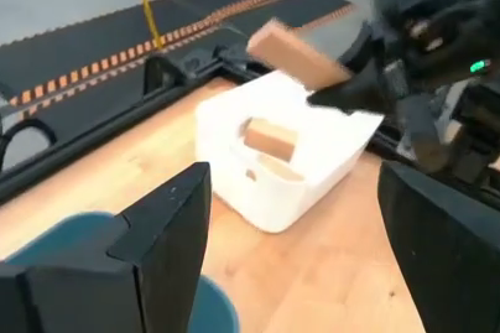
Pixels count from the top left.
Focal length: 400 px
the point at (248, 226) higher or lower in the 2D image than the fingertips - lower
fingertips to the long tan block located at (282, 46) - 21.5 centimeters
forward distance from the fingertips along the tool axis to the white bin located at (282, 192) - 21.3 centimeters
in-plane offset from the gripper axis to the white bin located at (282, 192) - right 1.3 centimeters, then down 12.9 centimeters
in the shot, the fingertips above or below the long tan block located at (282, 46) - below
